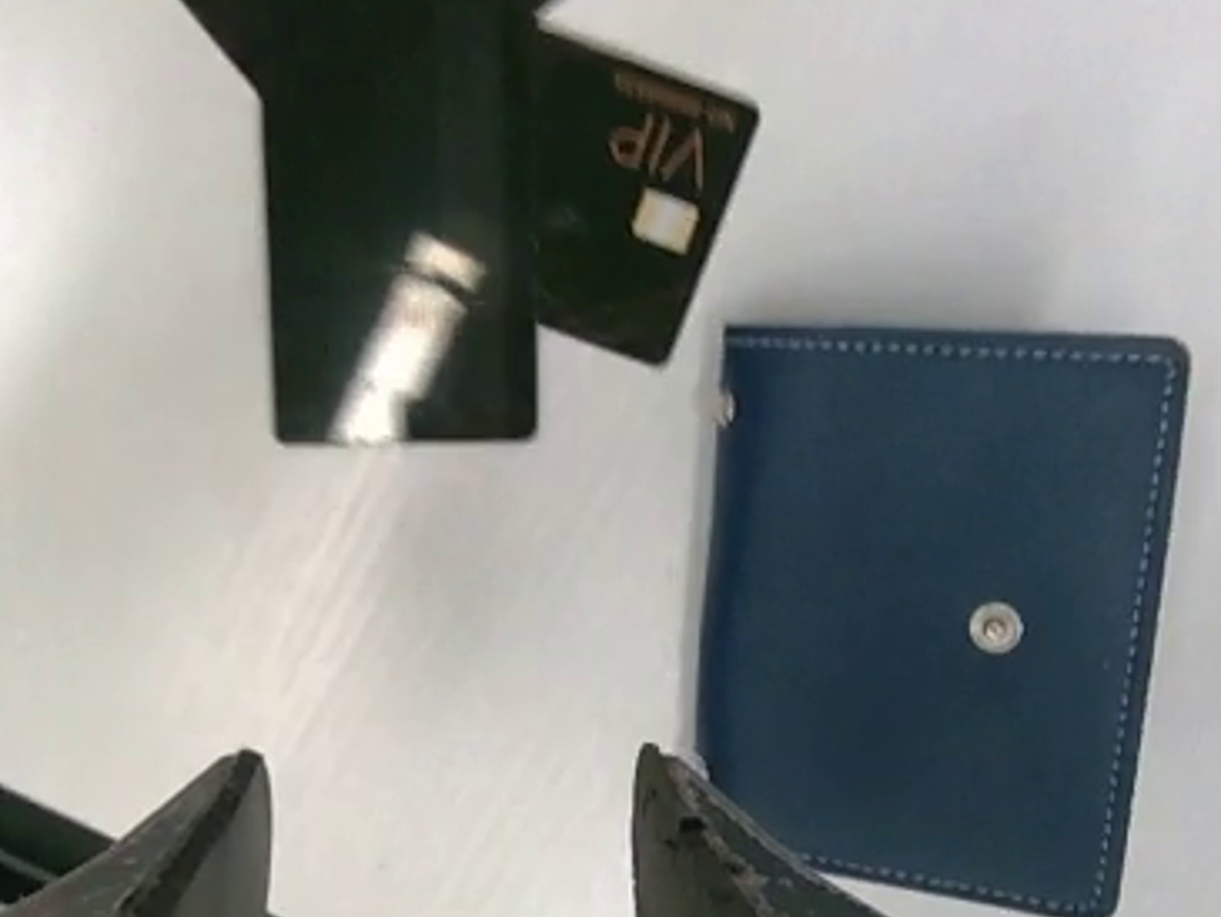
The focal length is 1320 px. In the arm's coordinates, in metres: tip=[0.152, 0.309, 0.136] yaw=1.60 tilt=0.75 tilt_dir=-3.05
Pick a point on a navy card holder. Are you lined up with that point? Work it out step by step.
Navy card holder: at (941, 503)
Where the gripper would land if lowered straight down: (496, 630)
Gap right in the image ≈ 0.081 m
Gap up in the image ≈ 0.029 m
Image right, in the arm's axes = (cos(yaw), sin(yaw)) = (cos(1.60), sin(1.60)) = (-0.029, 1.000)
Image up, in the arm's axes = (-sin(yaw), cos(yaw)) = (-1.000, -0.029)
Move = gap right · image right + gap up · image up = 0.081 · (-0.029, 1.000) + 0.029 · (-1.000, -0.029) = (-0.031, 0.080) m
New position = tip + move = (0.152, 0.309) + (-0.031, 0.080) = (0.121, 0.389) m
Length of the move = √((-0.031)² + 0.080²) = 0.086 m
Lined up (within 0.02 m)? 0.086 ≥ 0.02, so no
